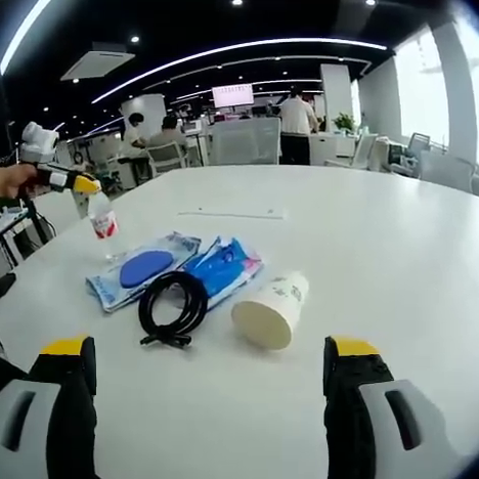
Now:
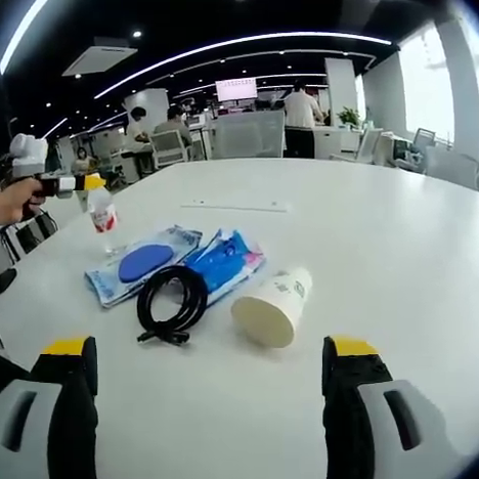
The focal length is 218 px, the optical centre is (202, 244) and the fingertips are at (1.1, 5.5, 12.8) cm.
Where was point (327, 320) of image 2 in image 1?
[323, 323]
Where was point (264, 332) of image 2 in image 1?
[263, 334]
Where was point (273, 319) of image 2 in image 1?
[272, 322]
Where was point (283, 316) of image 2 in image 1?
[281, 319]
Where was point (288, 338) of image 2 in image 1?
[286, 340]
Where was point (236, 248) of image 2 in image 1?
[235, 254]
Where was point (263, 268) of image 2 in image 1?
[261, 274]
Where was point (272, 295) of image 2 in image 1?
[271, 299]
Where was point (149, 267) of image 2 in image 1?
[150, 273]
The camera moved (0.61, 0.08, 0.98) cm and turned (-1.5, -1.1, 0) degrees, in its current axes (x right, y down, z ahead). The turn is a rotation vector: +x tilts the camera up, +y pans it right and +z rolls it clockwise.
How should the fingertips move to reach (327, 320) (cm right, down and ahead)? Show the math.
In image 1: (323, 323)
Lens distortion: too large to triangulate
Estimated depth ≈ 23.0 cm
Right of the camera ≈ 15.8 cm
Down from the camera ≈ 9.6 cm
Offset = (right, down, depth) - fingertips = (15.8, 9.6, 23.0) - (1.1, 5.5, 12.8) = (14.7, 4.1, 10.2) cm
Is that point where the fingertips would close? no
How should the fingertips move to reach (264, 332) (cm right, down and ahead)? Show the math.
In image 1: (263, 334)
Lens distortion: too large to triangulate
Estimated depth ≈ 21.0 cm
Right of the camera ≈ 6.6 cm
Down from the camera ≈ 9.2 cm
Offset = (right, down, depth) - fingertips = (6.6, 9.2, 21.0) - (1.1, 5.5, 12.8) = (5.5, 3.7, 8.2) cm
Is that point where the fingertips would close? no
